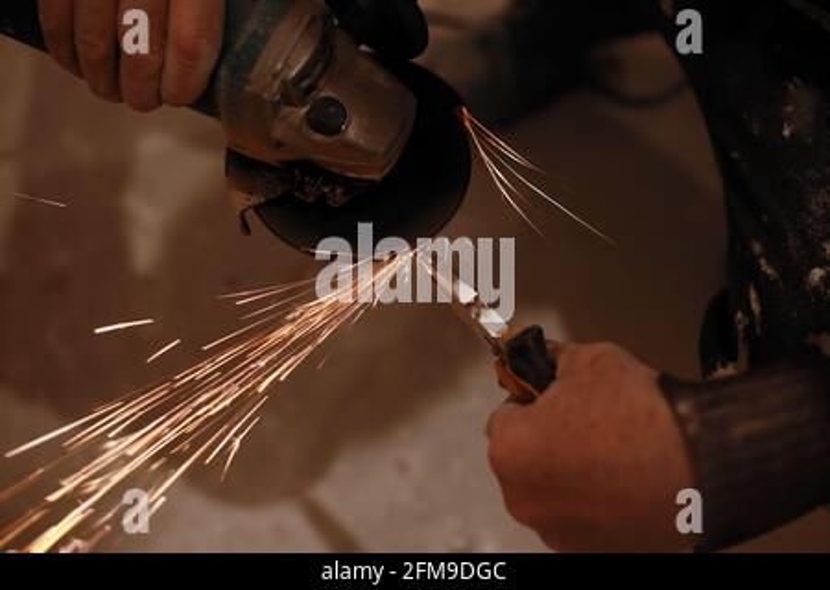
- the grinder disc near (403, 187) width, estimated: 10.3cm
